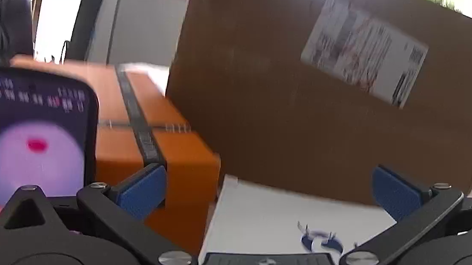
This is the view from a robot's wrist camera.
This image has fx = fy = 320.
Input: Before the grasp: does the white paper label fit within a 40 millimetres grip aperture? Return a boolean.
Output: false
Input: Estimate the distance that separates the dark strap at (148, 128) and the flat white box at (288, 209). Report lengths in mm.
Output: 192
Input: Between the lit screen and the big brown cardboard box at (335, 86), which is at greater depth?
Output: big brown cardboard box
